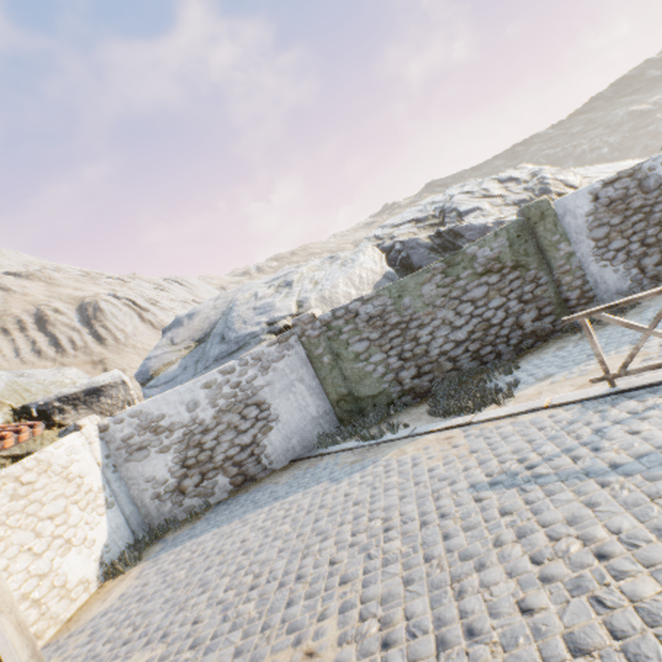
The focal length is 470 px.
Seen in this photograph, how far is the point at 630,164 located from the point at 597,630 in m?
26.6

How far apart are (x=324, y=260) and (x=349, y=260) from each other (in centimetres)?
191

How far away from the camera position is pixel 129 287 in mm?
51260

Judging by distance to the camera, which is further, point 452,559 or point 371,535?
point 371,535

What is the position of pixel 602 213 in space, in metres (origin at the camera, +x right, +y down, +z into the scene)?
(6.55, -2.82, 10.84)

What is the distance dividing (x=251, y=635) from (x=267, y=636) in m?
0.29

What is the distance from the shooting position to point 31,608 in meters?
8.28

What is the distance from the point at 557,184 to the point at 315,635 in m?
18.8

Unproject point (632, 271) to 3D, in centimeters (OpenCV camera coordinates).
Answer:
(725, -142, 1085)

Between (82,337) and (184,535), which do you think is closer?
(184,535)

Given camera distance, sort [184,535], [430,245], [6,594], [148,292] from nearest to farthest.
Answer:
[6,594], [184,535], [430,245], [148,292]

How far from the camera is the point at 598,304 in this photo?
10890 mm

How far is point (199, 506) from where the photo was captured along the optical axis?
36.4 feet

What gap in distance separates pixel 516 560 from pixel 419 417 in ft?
19.5

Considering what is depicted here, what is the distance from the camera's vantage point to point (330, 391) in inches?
472

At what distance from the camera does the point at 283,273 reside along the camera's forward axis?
18856 mm

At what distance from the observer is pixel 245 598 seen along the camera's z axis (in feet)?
20.4

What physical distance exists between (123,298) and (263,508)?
3835 centimetres

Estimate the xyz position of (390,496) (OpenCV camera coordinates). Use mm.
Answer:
(901, 2482, 7047)

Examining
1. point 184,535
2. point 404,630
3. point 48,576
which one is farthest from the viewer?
point 184,535

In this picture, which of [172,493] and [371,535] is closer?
[371,535]

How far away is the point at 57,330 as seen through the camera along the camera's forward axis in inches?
1474

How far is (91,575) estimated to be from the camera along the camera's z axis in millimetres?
9676
